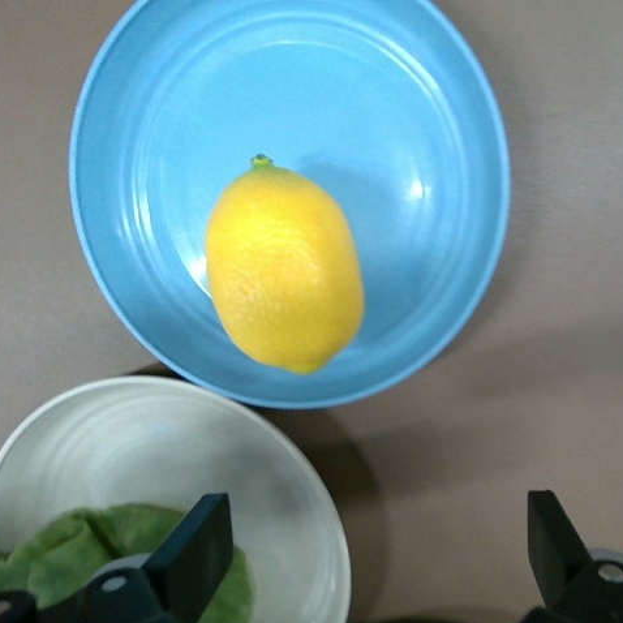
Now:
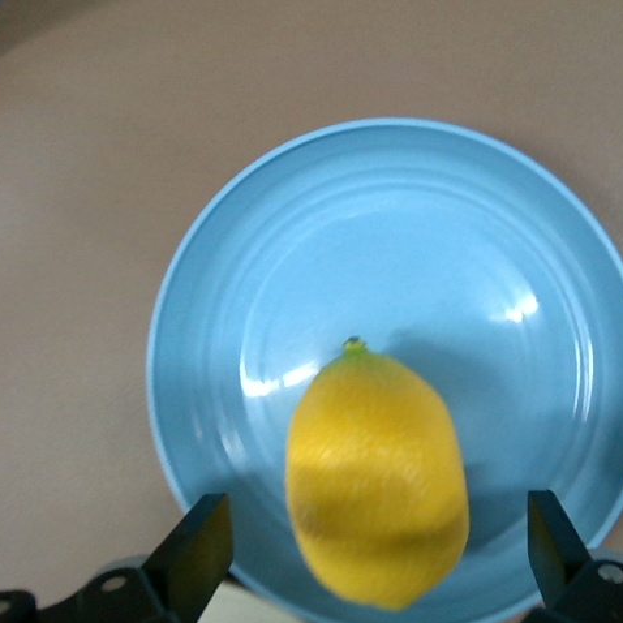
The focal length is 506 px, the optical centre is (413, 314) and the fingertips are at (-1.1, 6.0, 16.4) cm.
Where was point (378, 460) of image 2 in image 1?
[281, 240]
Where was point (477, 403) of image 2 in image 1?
[375, 219]
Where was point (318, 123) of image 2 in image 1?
out of view
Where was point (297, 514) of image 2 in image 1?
[217, 293]
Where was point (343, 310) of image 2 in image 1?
[253, 138]
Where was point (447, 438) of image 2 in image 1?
[342, 231]
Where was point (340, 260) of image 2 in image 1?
[248, 91]
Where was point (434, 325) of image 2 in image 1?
[336, 151]
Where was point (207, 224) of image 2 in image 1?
[113, 54]
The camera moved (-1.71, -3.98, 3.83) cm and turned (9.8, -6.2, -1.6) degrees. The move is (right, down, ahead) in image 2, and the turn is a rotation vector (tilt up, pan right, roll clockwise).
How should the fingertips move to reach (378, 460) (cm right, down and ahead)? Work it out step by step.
In image 1: (281, 240)
Lens distortion: small
Without the rotation = (281, 240) rotated by (-9.8, 6.2, 1.6) degrees = (340, 325)
Parallax in y = 325 - 460 = -135 px
Pixels from centre = 325 - 314 = 11 px
Depth = (focal length × move down - pixels from centre × move ahead) / parallax = (506 × (-3.98) - 11 × 3.83) / (-135) = (-2013.88 - 42.13) / (-135) = -2056.01 / (-135) = 15.2 cm
Right of the camera = (x - centre x) × depth / focal length = (378 - 413) × 15.2 / 506 = -1.1 cm
Down from the camera = (y - centre y) × depth / focal length = (460 - 314) × 15.2 / 506 = 4.4 cm
Offset = (right, down, depth) - fingertips = (-1.1, 4.4, 15.2) - (-1.1, 6.0, 16.4) = (0.0, -1.6, -1.2) cm
Between the fingers? maybe
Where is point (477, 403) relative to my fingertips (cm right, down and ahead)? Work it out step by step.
In image 1: (375, 219)
Lens distortion: small
Without the rotation = (375, 219) rotated by (-9.8, 6.2, 1.6) degrees = (432, 307)
Parallax in y = 307 - 403 = -96 px
Pixels from centre = 307 - 314 = -7 px
Depth = (focal length × move down - pixels from centre × move ahead) / parallax = (506 × (-3.98) - (-7) × 3.83) / (-96) = (-2013.88 - (-26.81)) / (-96) = -1987.07 / (-96) = 20.7 cm
Right of the camera = (x - centre x) × depth / focal length = (477 - 413) × 20.7 / 506 = 2.6 cm
Down from the camera = (y - centre y) × depth / focal length = (403 - 314) × 20.7 / 506 = 3.6 cm
Offset = (right, down, depth) - fingertips = (2.6, 3.6, 20.7) - (-1.1, 6.0, 16.4) = (3.7, -2.4, 4.3) cm
Between the fingers? no
